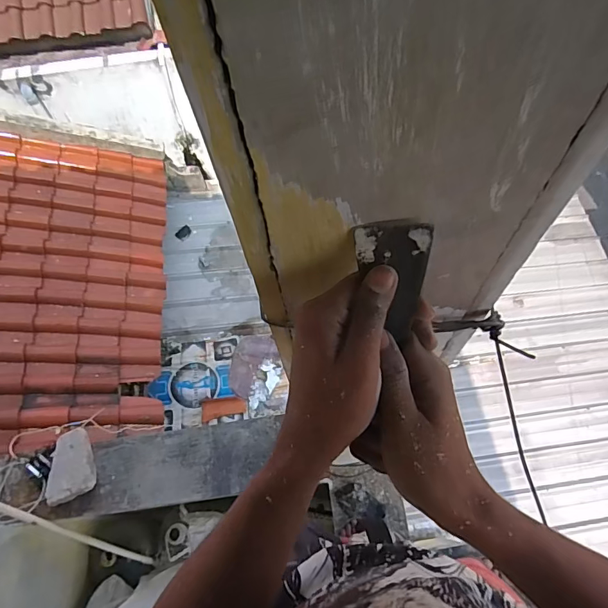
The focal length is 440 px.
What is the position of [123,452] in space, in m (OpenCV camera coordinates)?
(-0.595, 0.489, 1.433)

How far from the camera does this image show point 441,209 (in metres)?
0.25

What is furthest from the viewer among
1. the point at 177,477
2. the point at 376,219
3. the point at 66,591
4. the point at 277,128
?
the point at 66,591

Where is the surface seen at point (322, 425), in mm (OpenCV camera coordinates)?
(11, 73, 261)

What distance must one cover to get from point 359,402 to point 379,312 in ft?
0.18

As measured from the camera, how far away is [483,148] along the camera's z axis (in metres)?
0.21

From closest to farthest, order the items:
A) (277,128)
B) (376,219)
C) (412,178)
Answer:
(277,128)
(412,178)
(376,219)

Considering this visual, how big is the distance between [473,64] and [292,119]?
0.238ft

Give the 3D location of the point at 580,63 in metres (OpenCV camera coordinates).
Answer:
(0.109, -0.095, 0.172)

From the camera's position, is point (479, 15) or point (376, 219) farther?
point (376, 219)

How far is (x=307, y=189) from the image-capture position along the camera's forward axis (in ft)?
0.72

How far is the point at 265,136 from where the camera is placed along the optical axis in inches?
7.26

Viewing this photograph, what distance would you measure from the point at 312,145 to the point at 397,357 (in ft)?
0.46

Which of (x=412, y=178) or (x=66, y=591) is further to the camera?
(x=66, y=591)

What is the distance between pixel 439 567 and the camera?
1.359ft

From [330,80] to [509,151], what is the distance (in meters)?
0.10

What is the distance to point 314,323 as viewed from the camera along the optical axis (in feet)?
0.87

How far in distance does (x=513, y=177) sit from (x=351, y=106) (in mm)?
105

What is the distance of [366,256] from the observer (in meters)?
0.26

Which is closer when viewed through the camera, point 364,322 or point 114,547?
point 364,322

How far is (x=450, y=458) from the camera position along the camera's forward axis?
258 mm

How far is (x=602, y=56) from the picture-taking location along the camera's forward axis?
0.17 metres

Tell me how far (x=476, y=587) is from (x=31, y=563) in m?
1.75
